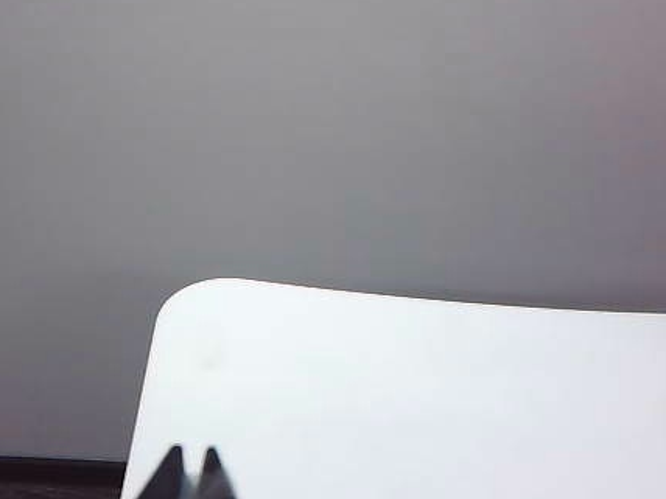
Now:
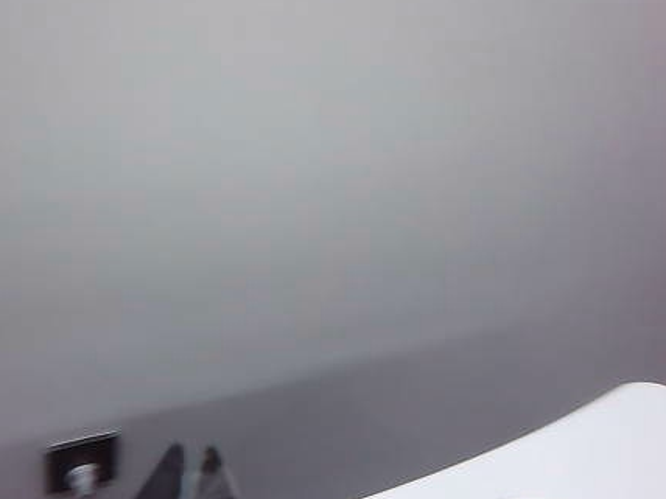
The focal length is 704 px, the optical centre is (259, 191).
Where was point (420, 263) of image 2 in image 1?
out of view
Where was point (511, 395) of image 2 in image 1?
out of view
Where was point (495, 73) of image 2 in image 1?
out of view
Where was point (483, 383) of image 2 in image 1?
out of view
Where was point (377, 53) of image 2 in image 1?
out of view
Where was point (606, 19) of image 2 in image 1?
out of view
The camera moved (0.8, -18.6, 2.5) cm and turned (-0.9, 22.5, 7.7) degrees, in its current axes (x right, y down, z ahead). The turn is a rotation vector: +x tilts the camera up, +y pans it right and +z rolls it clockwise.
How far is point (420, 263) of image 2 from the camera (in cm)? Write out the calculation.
In image 1: out of view, so can't triangulate
Depth by eye ≈ 96.4 cm
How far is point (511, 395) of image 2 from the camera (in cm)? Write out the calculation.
In image 1: out of view, so can't triangulate
Depth by eye ≈ 121.5 cm
